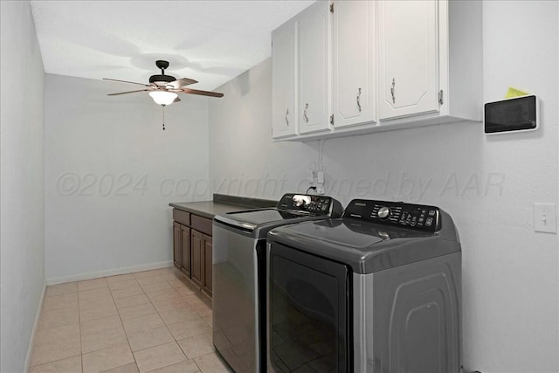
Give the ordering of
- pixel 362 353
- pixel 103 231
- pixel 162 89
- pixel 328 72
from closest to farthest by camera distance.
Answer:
pixel 362 353
pixel 328 72
pixel 162 89
pixel 103 231

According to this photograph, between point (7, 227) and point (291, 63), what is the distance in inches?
77.5

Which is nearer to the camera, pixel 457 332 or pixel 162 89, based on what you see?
pixel 457 332

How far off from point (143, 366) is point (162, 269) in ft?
7.93

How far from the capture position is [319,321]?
4.99 ft

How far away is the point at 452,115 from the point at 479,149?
1.02ft

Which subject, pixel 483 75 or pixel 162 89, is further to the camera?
pixel 162 89

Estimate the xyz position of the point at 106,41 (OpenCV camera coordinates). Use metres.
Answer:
(-1.53, -1.28, 3.02)

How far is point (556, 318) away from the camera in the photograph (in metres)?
1.47

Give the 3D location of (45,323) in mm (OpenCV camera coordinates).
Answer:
(-2021, 1186, 2953)

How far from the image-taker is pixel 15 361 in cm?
179

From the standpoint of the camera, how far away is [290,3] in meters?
2.36

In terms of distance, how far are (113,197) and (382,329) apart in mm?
3934

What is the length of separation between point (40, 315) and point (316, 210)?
273 cm

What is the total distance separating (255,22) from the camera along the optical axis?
2664 mm

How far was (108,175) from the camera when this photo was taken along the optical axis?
4293 millimetres

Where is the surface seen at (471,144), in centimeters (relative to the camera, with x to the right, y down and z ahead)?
(98, -22, 175)

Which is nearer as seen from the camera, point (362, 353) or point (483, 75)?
point (362, 353)

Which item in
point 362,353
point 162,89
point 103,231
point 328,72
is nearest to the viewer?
point 362,353

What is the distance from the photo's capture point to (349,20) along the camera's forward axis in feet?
6.52

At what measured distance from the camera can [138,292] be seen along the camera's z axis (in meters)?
3.73

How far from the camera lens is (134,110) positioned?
4.44 meters

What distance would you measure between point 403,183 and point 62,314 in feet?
10.5
